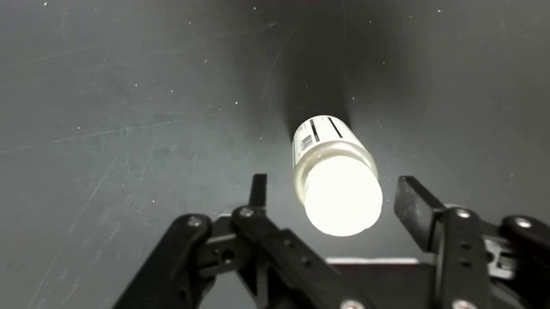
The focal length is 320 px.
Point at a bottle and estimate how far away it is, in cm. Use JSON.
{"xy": [337, 176], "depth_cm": 16.5}
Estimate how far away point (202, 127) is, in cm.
26.4
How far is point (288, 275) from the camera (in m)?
0.083
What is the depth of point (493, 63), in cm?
24.0
